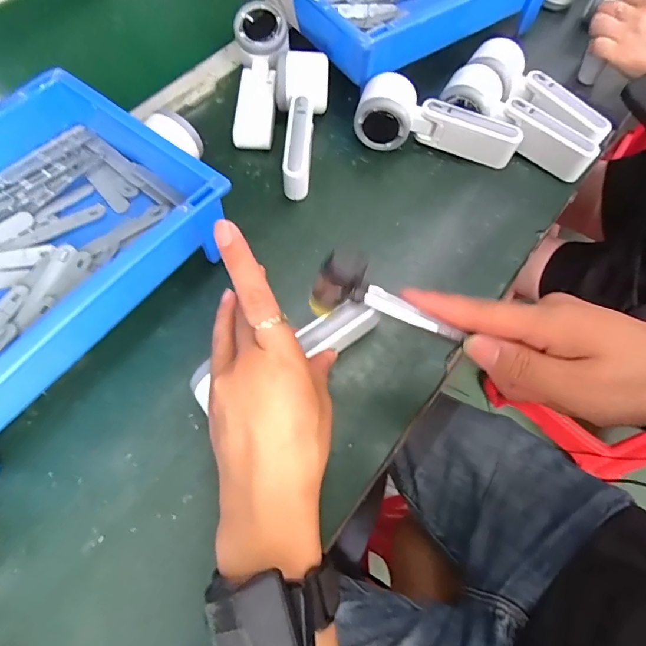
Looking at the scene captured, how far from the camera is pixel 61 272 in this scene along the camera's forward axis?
343mm

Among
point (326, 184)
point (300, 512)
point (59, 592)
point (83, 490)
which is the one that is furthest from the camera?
point (326, 184)

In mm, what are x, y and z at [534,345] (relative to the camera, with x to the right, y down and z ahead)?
(119, 13, 243)

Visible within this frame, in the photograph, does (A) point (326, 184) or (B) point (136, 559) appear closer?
(B) point (136, 559)

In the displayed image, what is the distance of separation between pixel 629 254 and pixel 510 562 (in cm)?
44.3

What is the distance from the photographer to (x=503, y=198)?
1.449ft

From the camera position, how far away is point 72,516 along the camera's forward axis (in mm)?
318

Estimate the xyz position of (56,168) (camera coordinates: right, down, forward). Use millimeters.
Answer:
(-242, -140, 394)

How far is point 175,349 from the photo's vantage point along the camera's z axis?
1.229 feet

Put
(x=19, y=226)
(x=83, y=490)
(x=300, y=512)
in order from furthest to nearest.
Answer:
(x=19, y=226)
(x=83, y=490)
(x=300, y=512)

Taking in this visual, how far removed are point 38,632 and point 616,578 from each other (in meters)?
0.46

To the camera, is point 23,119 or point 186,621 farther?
point 23,119

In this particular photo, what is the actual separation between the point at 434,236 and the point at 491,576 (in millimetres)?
342

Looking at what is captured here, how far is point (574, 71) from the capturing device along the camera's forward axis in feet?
1.82

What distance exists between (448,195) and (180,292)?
0.28 metres

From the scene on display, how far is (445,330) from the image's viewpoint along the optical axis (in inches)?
10.22

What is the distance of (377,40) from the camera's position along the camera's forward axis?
426 millimetres

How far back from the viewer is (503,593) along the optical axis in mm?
412

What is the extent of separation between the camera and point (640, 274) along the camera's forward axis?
1.950ft

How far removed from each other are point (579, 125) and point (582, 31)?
254mm

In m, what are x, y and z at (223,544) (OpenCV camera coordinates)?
(-0.054, 0.120, 0.234)

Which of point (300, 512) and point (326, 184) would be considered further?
point (326, 184)

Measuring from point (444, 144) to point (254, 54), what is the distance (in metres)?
0.24
